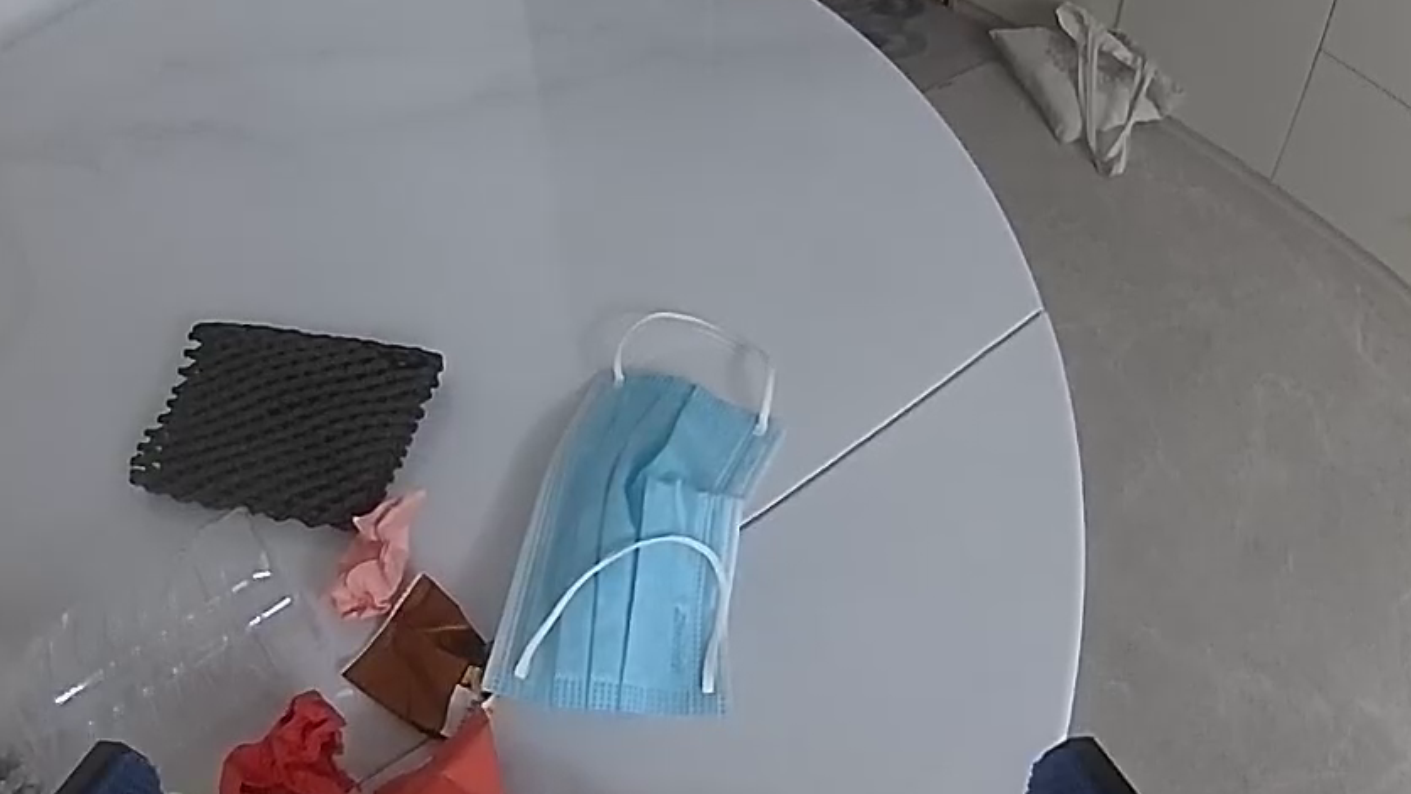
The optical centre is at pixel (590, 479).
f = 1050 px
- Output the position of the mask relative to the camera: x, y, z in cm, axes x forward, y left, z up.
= (38.1, -2.0, -3.2)
